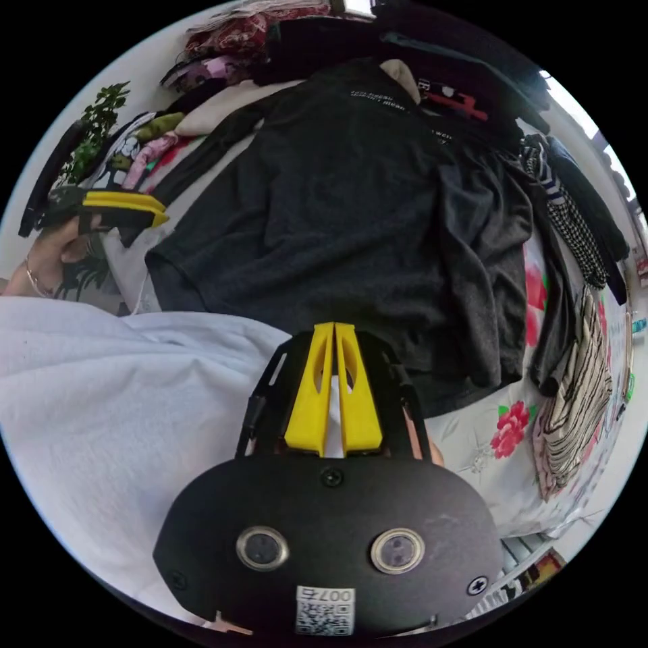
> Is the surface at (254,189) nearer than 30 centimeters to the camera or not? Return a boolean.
True
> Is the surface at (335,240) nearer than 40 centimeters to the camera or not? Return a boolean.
True
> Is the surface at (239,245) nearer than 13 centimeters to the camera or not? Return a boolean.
False
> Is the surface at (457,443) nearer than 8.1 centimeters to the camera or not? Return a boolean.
False
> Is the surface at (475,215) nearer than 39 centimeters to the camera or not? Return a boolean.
True
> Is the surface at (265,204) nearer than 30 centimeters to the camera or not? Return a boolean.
True
